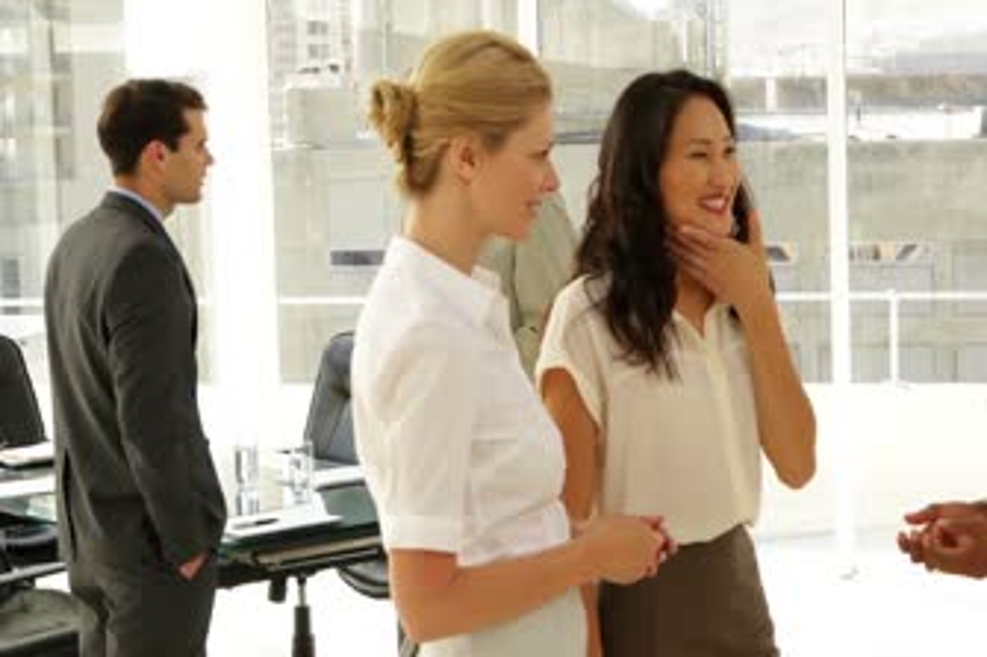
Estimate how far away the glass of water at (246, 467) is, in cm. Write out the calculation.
Edge pixels: (246, 443), (246, 485)
Physical span ≈ 10.6 cm
Span in the image = 485 - 443 = 42 px
Focal length ≈ 1660 px
Depth = focal length × physical span / span in the image = 1660 × 10.6 / 42 = 419.0 cm
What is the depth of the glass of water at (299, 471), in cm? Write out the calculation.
Edge pixels: (296, 444), (302, 502)
Physical span ≈ 14.9 cm
Span in the image = √((302 - 296)² + (502 - 444)²) = 58 px
Depth = focal length × physical span / span in the image = 1660 × 14.9 / 58 = 426.4 cm
